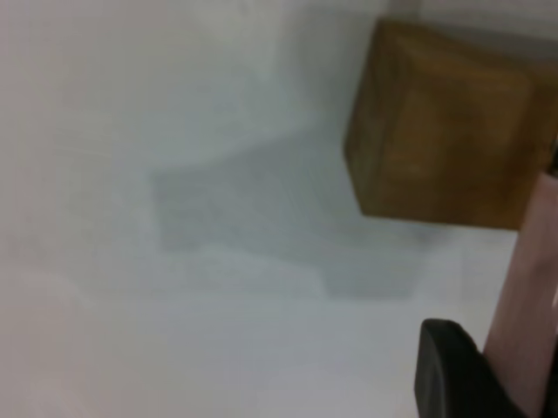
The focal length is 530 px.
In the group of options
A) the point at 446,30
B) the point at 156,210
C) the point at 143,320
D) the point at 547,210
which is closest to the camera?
the point at 547,210

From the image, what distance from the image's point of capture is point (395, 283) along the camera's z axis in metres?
0.16

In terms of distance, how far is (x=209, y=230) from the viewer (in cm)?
14.6

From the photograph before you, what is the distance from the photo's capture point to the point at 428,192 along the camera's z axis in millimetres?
103

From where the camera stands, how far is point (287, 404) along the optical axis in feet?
0.62

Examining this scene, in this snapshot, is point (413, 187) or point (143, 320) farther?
point (143, 320)

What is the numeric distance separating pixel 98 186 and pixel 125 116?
0.02 metres

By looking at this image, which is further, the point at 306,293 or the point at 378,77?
the point at 306,293

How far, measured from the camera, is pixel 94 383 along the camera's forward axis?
7.06 inches

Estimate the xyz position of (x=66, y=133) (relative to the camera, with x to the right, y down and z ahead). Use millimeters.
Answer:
(-50, -19, 129)

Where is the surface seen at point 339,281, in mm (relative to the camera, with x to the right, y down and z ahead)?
(19, 20, 157)

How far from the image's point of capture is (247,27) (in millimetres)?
115

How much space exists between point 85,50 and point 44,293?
76 millimetres

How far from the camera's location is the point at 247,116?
127 millimetres

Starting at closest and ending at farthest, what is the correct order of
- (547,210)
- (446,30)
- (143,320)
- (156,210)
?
(547,210), (446,30), (156,210), (143,320)

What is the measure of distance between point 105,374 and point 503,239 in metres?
0.13

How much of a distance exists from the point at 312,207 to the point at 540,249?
62mm

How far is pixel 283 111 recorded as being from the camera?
127mm

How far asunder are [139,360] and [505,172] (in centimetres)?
12.7

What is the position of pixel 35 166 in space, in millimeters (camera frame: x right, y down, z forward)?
(-60, -12, 133)

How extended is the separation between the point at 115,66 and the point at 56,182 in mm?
36

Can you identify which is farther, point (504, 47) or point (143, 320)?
point (143, 320)

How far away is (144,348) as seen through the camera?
0.17 m
